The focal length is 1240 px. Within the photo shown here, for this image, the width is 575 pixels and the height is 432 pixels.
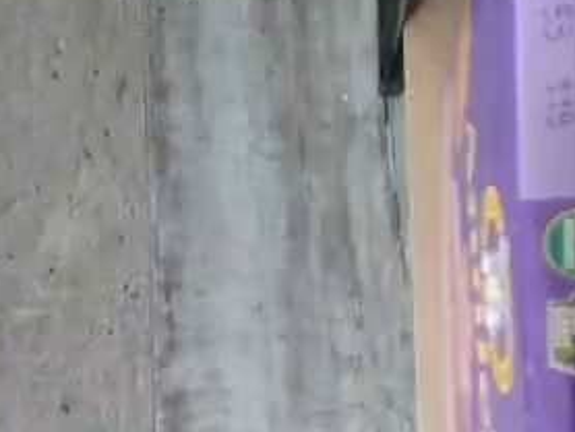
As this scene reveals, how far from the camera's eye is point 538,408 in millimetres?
170

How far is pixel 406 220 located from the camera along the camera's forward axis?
1.468ft

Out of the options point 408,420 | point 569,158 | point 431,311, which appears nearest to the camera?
point 569,158

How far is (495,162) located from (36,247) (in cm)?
28.0

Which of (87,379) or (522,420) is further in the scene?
(87,379)

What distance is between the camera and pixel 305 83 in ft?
1.490

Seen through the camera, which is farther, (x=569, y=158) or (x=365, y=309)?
(x=365, y=309)

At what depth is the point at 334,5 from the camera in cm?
45.7

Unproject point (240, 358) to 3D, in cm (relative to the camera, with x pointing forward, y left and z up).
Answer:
(44.3, 1.6, -5.0)

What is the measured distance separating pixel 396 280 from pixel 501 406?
0.244 m

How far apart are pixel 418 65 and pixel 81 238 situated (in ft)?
0.472

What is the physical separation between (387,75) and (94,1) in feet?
0.372

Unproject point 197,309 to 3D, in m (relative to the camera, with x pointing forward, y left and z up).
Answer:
(0.445, 0.032, -0.033)

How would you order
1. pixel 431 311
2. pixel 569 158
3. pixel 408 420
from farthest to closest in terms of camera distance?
1. pixel 408 420
2. pixel 431 311
3. pixel 569 158

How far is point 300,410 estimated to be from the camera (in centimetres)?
44.0

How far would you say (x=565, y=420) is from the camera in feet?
0.549

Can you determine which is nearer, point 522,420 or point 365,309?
point 522,420

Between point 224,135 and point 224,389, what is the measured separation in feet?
0.299

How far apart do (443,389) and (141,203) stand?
0.144 meters

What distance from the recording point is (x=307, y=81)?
1.490 feet

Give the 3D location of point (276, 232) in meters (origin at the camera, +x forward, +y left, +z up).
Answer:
(0.448, 0.004, -0.006)

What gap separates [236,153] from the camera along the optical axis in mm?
451

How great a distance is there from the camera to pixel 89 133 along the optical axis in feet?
1.488
